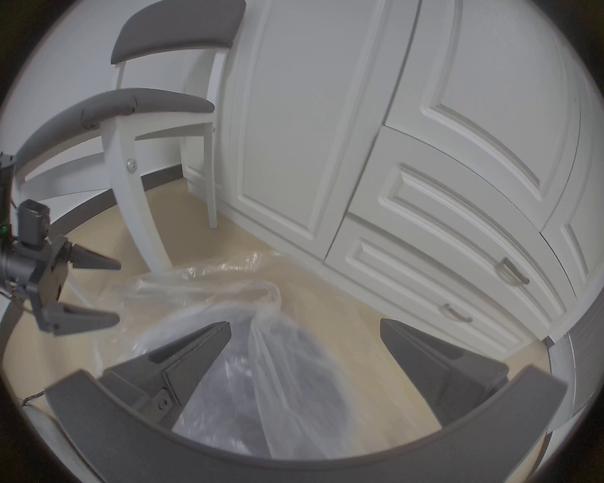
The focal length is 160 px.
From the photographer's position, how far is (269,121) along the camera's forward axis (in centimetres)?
33.4

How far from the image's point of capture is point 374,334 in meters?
0.410

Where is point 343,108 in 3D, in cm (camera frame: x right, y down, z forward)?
(7.9, -25.0, 24.8)

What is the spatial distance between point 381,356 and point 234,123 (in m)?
0.767

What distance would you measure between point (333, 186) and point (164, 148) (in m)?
0.979

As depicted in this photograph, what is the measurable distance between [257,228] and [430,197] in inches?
19.97

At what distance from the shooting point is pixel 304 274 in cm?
52.7

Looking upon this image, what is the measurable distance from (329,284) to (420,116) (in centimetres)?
48.7

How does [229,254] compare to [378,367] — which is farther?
[229,254]

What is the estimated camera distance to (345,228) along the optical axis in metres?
0.378

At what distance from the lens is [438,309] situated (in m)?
0.338

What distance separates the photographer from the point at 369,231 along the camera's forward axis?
13.74 inches

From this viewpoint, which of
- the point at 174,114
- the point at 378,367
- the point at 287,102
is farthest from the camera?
the point at 378,367

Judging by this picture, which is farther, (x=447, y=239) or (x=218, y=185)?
(x=218, y=185)

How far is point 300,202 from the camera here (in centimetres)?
40.9

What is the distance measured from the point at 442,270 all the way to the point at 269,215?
48.2 cm

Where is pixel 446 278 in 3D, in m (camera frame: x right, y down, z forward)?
(0.329, 0.082, 0.292)

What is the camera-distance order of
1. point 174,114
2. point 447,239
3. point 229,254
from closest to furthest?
1. point 174,114
2. point 447,239
3. point 229,254

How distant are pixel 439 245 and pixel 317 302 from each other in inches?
13.55

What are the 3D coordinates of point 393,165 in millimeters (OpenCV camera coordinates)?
(162, -135, 249)

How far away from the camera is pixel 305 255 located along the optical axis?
508mm

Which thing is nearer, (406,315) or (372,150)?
(372,150)

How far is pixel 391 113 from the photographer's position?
21.3cm
